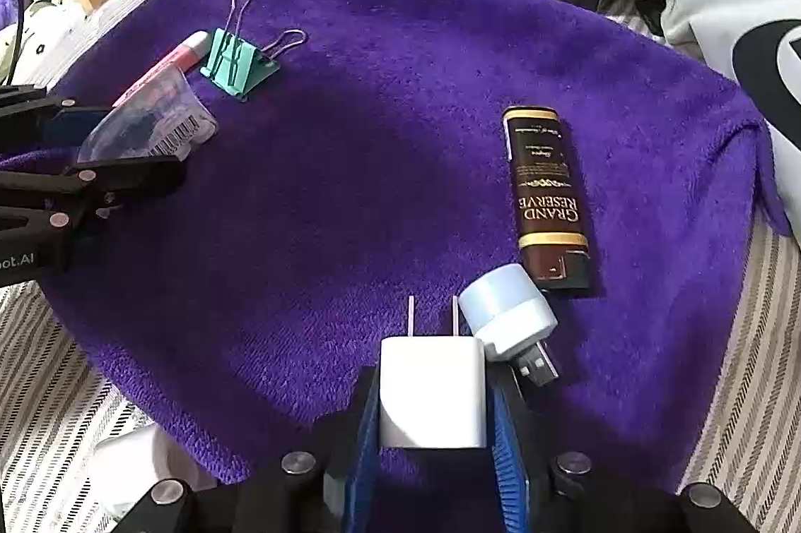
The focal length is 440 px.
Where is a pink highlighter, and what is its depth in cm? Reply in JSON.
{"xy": [192, 49], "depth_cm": 19.1}
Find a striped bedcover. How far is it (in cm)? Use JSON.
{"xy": [778, 397], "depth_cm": 12.4}
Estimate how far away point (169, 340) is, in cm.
13.5
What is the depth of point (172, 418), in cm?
9.3
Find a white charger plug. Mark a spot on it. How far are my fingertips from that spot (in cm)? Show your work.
Where the fingertips would meet: at (439, 389), depth ~ 12.9 cm
White charger plug: at (432, 378), depth ~ 10.5 cm
Ahead = object depth - fingertip depth = 10.5 - 12.9 = -2.4 cm
Right of the fingertips ~ -0.2 cm
Down from the fingertips ~ -1.0 cm
Distance = sqrt(ahead**2 + right**2 + down**2) = sqrt((-2.4)**2 + (-0.2)**2 + (-1.0)**2) = 2.6 cm
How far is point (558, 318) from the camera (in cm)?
13.6
